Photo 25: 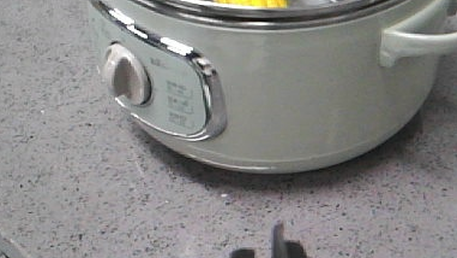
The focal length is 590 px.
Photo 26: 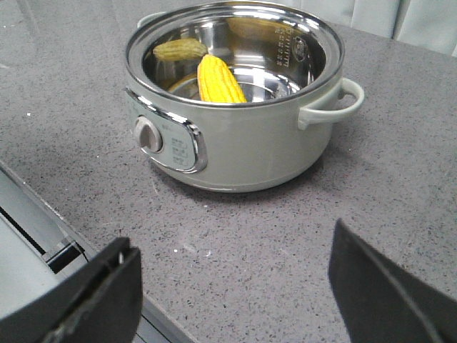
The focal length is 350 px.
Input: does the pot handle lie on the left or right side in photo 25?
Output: right
